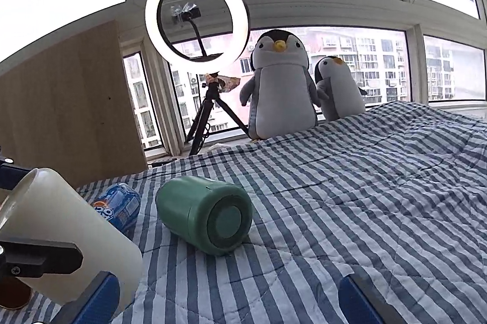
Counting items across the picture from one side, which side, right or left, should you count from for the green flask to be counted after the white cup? left
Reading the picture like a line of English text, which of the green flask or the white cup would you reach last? the green flask
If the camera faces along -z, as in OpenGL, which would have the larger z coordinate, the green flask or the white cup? the white cup
